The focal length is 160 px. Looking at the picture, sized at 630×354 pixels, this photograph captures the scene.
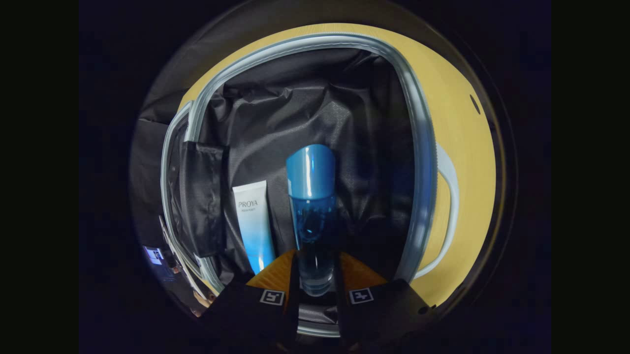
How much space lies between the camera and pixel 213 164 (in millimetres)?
162

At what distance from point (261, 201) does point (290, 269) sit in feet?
0.259

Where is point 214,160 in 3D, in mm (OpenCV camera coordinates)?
(-114, -42, 162)

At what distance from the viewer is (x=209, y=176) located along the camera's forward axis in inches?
6.30

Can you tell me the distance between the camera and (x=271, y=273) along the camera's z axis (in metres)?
0.098

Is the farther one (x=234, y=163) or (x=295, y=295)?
(x=234, y=163)

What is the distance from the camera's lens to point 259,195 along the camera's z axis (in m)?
0.153

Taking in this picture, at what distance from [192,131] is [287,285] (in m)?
0.212

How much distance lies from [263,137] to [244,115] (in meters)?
0.048

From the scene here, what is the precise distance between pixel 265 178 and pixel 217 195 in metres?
0.068

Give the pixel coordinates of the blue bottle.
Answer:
(312, 206)

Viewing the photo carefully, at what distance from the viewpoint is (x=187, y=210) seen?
0.145 meters

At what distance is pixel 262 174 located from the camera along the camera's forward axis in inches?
6.07

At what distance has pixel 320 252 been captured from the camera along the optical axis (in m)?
0.116

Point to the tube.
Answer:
(253, 221)

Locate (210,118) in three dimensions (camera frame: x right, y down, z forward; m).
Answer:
(-0.132, -0.109, 0.158)

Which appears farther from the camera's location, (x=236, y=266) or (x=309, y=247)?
(x=236, y=266)

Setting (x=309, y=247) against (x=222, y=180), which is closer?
(x=309, y=247)

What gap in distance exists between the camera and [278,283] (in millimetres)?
85
